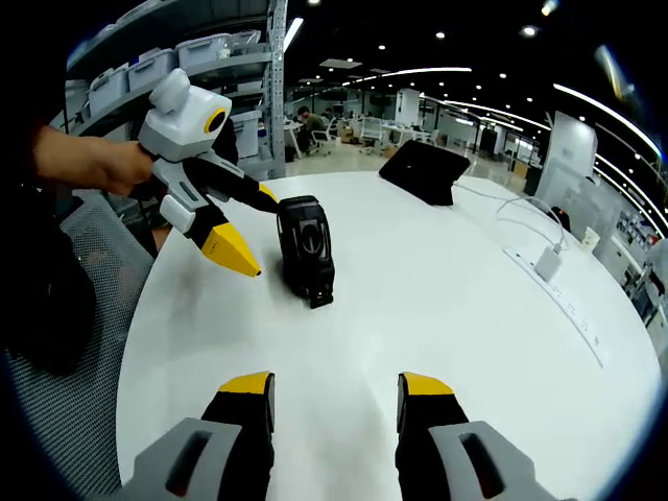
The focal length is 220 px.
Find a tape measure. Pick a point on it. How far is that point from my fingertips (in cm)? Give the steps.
Where the fingertips would meet: at (343, 366), depth ≈ 12.5 cm
Tape measure: at (307, 248), depth ≈ 20.2 cm
Forward = object depth − fingertip depth = 20.2 − 12.5 = 7.7 cm
Right of the fingertips ≈ -3.1 cm
Down from the fingertips ≈ -7.7 cm
Total distance = √(forward² + right² + down²) = √(7.7² + (-3.1)² + (-7.7)²) = 11.3 cm
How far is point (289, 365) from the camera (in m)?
0.167
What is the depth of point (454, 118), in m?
4.313
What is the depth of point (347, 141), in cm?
463.9
